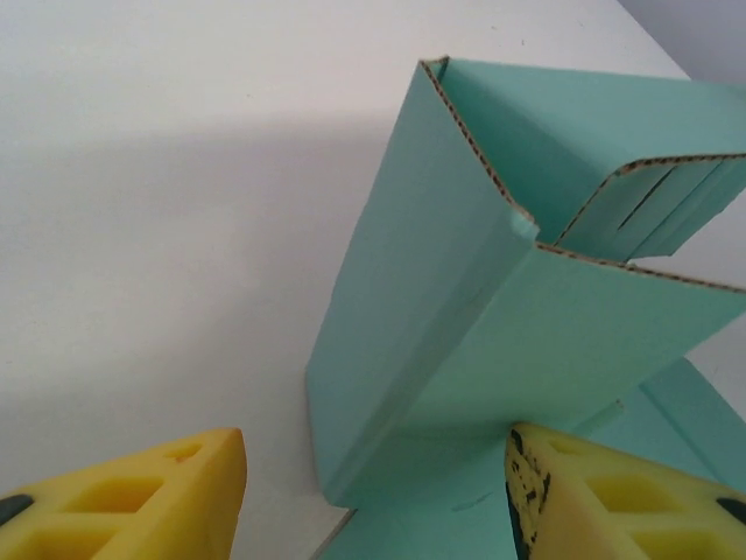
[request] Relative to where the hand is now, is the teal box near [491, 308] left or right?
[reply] Right.
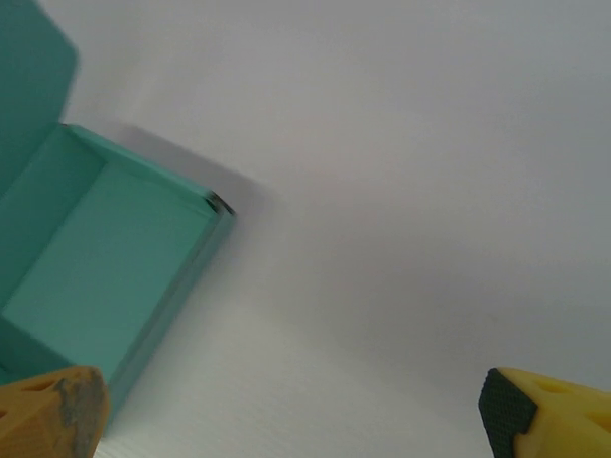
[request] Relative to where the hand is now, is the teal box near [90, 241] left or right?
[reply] Left.
